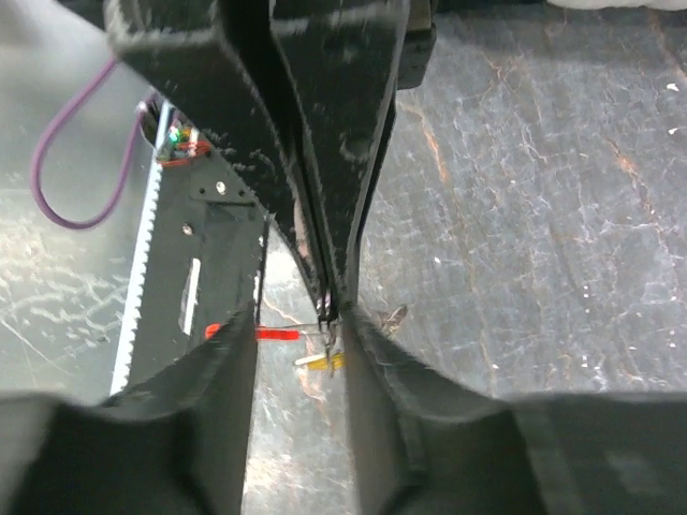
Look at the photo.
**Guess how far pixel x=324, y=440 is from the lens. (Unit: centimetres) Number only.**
40.1

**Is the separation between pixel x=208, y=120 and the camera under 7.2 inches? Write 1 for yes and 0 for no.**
1

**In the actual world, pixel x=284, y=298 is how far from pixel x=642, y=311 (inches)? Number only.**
12.3

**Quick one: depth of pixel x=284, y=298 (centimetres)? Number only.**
43.2

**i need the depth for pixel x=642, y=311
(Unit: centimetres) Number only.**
42.2

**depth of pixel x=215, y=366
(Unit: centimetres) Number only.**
8.9

